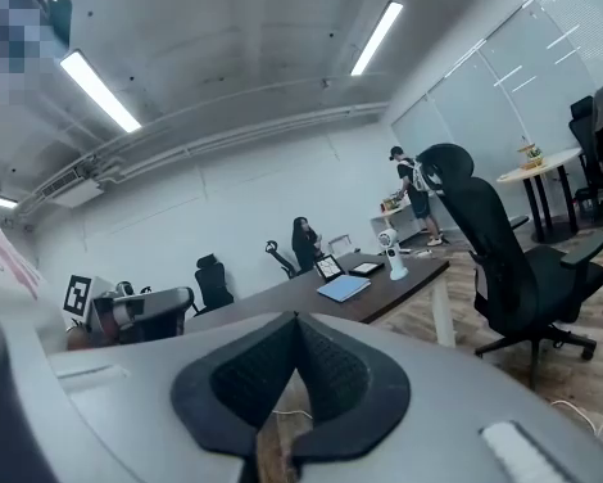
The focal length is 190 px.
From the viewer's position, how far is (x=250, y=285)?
120.57 inches

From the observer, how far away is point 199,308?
2.853 meters

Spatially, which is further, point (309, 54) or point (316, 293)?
point (309, 54)

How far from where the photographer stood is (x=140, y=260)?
269.6 cm

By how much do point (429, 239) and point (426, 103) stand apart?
7.796 feet

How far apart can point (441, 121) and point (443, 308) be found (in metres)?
3.242

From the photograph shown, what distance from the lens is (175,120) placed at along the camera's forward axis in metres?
2.466

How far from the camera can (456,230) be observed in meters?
2.935

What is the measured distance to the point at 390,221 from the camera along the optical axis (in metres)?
3.220

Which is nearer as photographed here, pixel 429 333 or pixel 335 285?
pixel 335 285

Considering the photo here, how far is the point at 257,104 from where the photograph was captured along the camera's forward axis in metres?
2.956

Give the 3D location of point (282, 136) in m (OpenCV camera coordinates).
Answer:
(-0.344, -1.920, 3.243)

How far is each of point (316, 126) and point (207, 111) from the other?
6.700ft

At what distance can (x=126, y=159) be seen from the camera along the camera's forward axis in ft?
7.886

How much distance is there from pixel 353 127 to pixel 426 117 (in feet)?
4.796

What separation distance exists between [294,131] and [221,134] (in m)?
1.429

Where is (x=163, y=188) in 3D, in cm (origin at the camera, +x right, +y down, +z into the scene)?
(-235.5, -85.5, 280.3)

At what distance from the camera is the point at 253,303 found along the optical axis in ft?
3.480

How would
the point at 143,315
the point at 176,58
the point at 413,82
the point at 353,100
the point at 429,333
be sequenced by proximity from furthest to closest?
the point at 353,100 > the point at 413,82 > the point at 176,58 > the point at 429,333 > the point at 143,315

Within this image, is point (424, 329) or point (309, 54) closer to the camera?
point (424, 329)

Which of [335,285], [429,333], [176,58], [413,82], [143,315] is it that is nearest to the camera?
[143,315]

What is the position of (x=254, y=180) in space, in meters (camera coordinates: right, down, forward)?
(-0.797, -1.024, 3.117)

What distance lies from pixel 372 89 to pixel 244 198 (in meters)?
3.492
